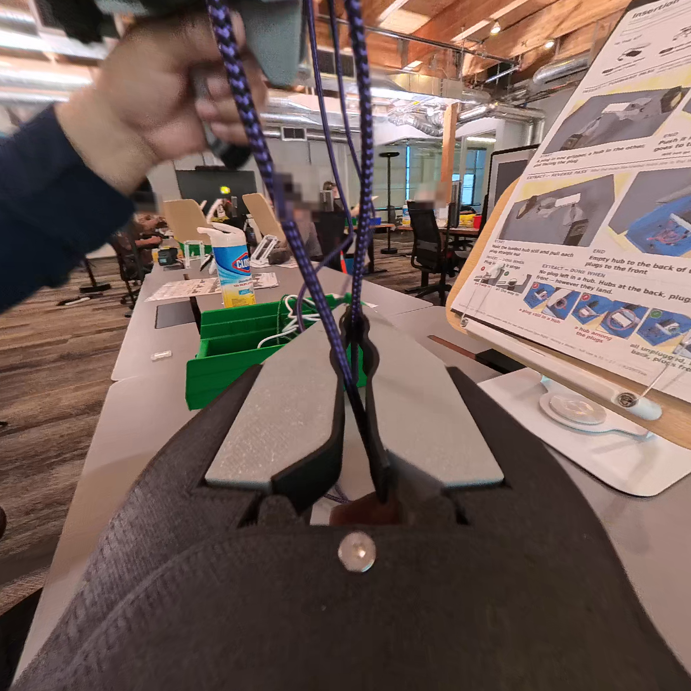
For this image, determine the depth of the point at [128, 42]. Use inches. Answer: 7.5 in
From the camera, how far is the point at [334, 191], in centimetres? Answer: 432.1 cm
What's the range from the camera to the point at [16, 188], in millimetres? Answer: 236 mm
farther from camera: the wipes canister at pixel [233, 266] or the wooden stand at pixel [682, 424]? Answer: the wipes canister
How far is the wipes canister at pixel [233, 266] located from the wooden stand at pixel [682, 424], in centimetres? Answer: 81.0 cm
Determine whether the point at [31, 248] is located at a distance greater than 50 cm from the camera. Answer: nope
